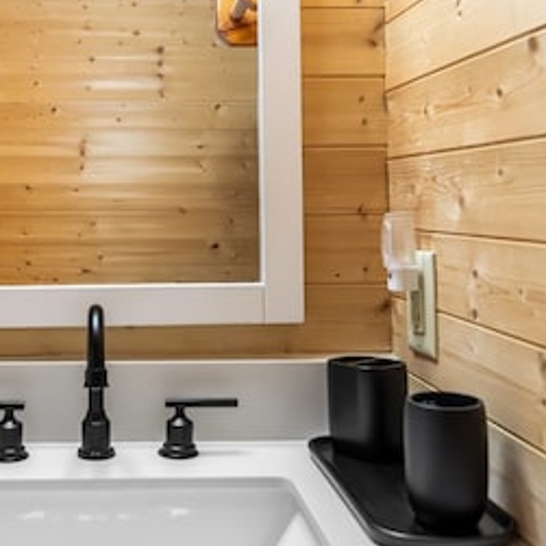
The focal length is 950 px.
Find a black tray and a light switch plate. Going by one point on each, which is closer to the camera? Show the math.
Black tray: pixel (396, 512), depth ≈ 90.4 cm
Light switch plate: pixel (423, 307), depth ≈ 107.7 cm
Compare the depths: 90.4 < 107.7
Closer: black tray
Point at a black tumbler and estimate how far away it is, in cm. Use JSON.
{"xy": [447, 460], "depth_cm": 84.5}
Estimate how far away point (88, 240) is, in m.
1.171
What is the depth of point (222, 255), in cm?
118.2
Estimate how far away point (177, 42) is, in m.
1.180
